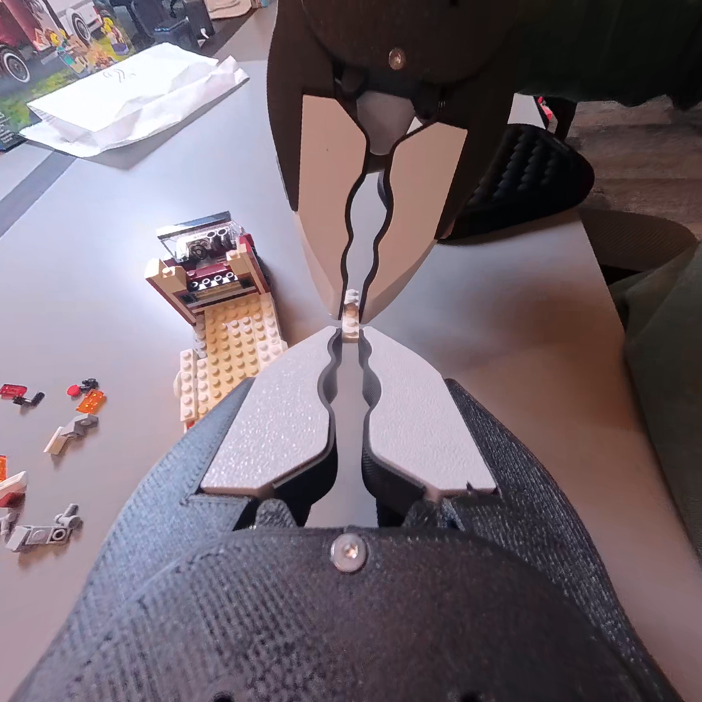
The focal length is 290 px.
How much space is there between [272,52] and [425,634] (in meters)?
0.166

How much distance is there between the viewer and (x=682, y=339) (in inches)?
6.15

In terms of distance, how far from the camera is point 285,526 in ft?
0.184

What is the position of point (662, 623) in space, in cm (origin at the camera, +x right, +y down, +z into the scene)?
(13.6, 11.9, 12.9)

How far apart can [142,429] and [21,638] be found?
0.104 m

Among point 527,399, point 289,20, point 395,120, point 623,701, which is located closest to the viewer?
point 623,701

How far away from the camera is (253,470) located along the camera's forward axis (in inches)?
2.64

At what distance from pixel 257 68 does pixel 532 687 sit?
69.1 cm

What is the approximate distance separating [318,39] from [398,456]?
139mm

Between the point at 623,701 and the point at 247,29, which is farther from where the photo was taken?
the point at 247,29

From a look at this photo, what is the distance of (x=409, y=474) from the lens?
6.7 centimetres

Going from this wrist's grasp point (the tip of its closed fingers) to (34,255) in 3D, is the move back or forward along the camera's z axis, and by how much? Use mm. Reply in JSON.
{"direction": "forward", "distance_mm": 143}

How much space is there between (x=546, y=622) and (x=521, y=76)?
262mm

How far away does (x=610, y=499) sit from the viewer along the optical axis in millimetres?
153

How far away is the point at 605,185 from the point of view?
4.591 feet

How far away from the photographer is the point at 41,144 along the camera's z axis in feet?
1.325

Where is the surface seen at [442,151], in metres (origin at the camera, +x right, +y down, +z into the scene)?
(0.037, -0.080, 0.119)

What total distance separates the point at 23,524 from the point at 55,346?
127 mm

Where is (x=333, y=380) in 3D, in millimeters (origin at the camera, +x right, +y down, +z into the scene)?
(-6, 10, 105)

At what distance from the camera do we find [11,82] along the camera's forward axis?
1.259 ft

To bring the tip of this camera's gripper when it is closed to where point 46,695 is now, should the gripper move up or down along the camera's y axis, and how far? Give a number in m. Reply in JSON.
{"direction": "down", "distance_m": 0.054}

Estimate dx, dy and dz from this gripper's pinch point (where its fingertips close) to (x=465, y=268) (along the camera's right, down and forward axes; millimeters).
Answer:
(93, -58, 94)

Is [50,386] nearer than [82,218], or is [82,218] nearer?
[50,386]

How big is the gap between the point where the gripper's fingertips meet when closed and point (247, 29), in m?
0.970

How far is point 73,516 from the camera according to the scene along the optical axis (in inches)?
6.49

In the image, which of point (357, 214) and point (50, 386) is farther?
point (357, 214)

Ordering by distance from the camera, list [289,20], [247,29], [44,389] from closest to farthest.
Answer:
[289,20], [44,389], [247,29]
